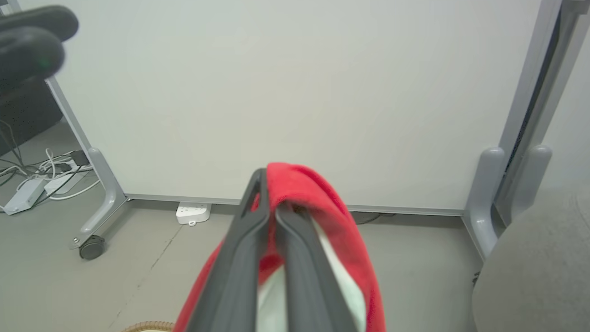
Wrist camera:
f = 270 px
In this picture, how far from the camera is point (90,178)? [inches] Close to 40.0 inches.
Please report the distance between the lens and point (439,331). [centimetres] Roughly 49.3 centimetres.
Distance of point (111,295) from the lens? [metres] The depth is 0.592 metres.
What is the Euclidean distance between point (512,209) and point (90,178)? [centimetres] roughly 134.0 centimetres
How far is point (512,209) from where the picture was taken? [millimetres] Close to 588 millimetres.
